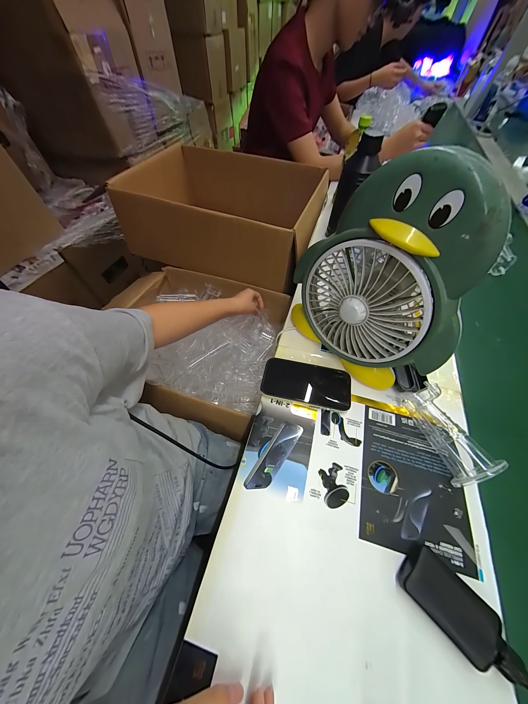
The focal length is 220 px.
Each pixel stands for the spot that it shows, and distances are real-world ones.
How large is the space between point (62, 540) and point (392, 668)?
0.351 meters

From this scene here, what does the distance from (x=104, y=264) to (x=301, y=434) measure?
1311mm

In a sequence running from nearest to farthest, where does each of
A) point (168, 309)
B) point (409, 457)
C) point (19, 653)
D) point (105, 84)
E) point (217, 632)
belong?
point (19, 653)
point (217, 632)
point (409, 457)
point (168, 309)
point (105, 84)

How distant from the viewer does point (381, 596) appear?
0.857ft

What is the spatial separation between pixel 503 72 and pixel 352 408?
1.830 metres

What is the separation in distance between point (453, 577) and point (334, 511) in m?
0.138

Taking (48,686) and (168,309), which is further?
(168,309)

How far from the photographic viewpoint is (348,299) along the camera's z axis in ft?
1.049

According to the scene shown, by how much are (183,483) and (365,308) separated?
0.407 metres

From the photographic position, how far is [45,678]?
0.566 feet

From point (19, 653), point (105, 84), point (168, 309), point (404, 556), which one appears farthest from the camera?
point (105, 84)

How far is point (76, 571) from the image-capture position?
0.193 meters

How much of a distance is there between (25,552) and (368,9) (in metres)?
1.253

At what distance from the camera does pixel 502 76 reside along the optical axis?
1050 millimetres

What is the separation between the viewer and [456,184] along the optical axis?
20.5cm

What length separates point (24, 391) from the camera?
160mm

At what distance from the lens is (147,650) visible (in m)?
0.318

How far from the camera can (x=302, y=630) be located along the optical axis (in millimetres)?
250

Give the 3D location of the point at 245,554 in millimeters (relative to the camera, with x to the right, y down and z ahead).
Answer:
(-23, 253, 279)

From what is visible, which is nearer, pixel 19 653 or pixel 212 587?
pixel 19 653

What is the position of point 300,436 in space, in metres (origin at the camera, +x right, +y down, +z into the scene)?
(0.057, 0.133, 0.352)

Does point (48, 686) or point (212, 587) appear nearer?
point (48, 686)

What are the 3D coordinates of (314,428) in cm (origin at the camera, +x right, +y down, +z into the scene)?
(8.1, 12.4, 35.8)
